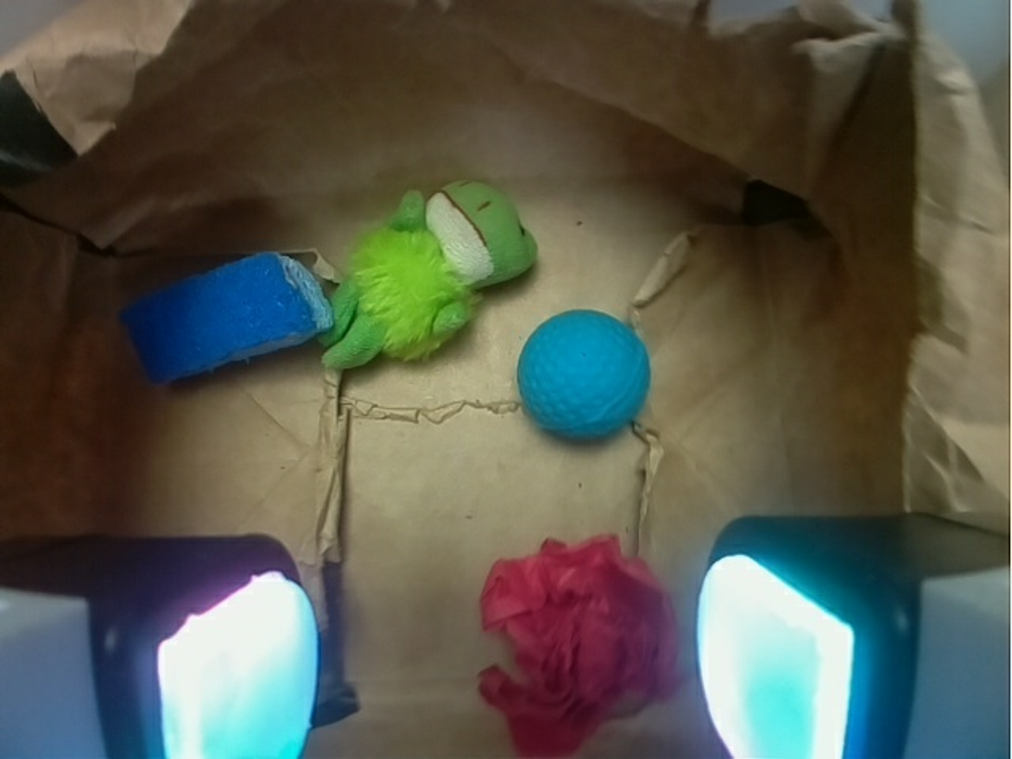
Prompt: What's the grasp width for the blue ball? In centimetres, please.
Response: 3.9 cm

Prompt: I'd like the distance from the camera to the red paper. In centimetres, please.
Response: 14.1 cm

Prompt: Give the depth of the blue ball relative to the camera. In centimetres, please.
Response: 15.0 cm

